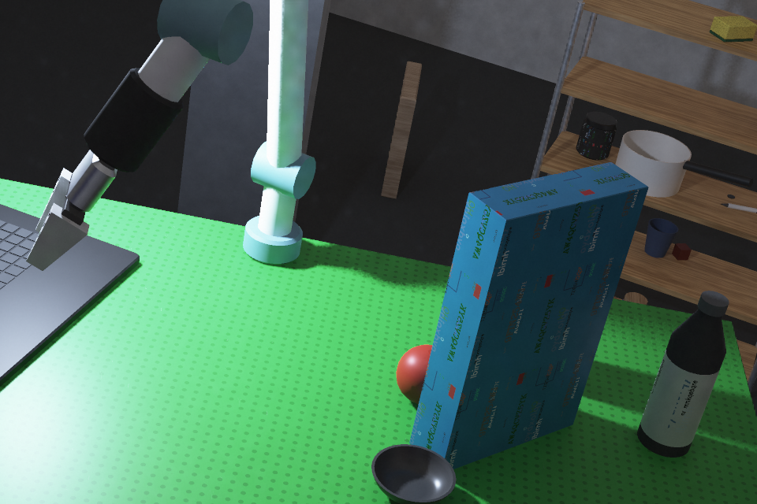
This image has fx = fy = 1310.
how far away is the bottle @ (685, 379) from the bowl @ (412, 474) 1.0 feet
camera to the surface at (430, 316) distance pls 5.3 feet
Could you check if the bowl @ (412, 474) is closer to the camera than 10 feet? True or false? true
